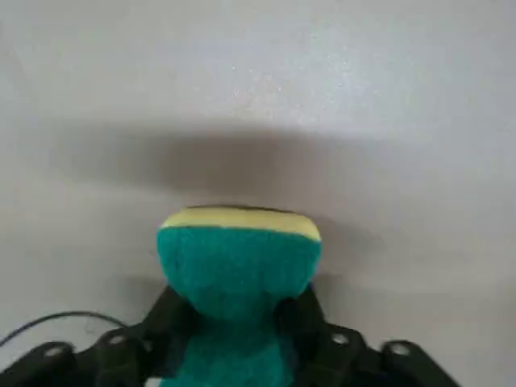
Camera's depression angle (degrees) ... 77
